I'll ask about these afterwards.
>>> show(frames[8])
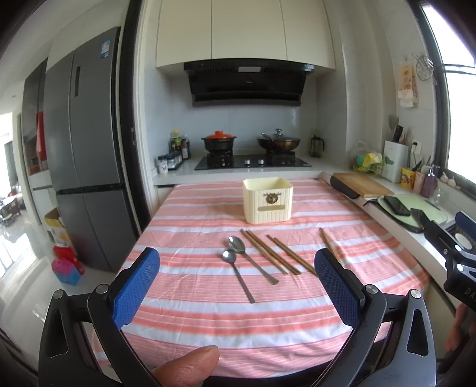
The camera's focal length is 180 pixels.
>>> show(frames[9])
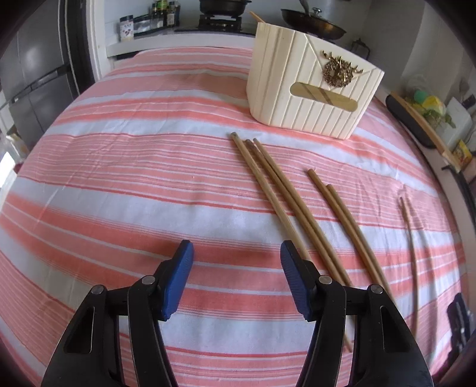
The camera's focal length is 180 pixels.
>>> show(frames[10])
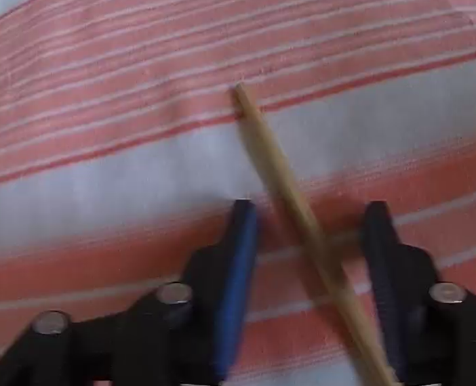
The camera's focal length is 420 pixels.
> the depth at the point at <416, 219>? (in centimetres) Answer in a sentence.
The point at <416, 219> sits about 12.1 centimetres away.
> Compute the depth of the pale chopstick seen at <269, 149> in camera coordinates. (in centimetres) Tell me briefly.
Somewhere near 13.2 centimetres.
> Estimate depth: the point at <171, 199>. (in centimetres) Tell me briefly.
Somewhere near 13.4 centimetres.
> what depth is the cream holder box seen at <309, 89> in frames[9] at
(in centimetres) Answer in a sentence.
It's about 17.0 centimetres away.
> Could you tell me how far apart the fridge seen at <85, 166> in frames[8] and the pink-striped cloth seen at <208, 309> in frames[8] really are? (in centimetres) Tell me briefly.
Around 118.9 centimetres, point to point.
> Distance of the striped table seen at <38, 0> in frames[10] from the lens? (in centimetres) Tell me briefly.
Approximately 15.7 centimetres.
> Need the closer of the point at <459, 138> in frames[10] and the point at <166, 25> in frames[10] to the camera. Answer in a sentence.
The point at <459, 138> in frames[10] is closer.
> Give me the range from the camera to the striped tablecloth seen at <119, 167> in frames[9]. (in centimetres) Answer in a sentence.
The depth is 15.2 centimetres.
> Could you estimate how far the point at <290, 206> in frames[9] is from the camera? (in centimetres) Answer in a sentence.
It's roughly 15.0 centimetres from the lens.
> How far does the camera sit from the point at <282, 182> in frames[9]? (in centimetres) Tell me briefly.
Depth: 16.0 centimetres.
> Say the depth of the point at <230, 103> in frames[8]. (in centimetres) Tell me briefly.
133.8 centimetres from the camera.
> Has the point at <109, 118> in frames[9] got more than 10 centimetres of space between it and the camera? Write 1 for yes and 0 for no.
1
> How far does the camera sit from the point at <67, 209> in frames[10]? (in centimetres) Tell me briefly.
Looks like 13.9 centimetres.
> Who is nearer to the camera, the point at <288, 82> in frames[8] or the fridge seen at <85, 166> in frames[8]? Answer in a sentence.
The fridge seen at <85, 166> in frames[8] is in front.
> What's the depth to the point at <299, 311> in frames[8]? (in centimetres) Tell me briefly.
Around 29.9 centimetres.
